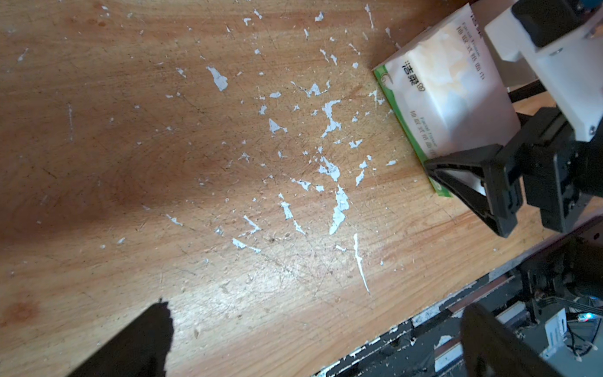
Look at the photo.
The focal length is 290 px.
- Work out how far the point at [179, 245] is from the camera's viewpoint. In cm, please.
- About 20.9 centimetres from the camera.
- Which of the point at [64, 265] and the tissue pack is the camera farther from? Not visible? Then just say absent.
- The farther one is the tissue pack.
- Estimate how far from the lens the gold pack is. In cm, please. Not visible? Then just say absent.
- absent
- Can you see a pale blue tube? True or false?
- False.
